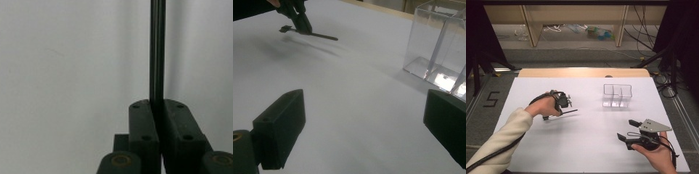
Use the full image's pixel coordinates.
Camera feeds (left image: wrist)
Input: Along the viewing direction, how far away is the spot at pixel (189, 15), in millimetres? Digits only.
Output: 124
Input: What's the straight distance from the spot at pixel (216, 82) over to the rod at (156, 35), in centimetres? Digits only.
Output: 5.1
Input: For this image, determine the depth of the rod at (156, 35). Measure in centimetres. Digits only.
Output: 9.3
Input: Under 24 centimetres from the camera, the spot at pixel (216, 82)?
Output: yes
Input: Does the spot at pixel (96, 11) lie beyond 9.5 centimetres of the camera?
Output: yes
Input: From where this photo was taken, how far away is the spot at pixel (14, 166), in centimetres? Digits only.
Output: 16.0
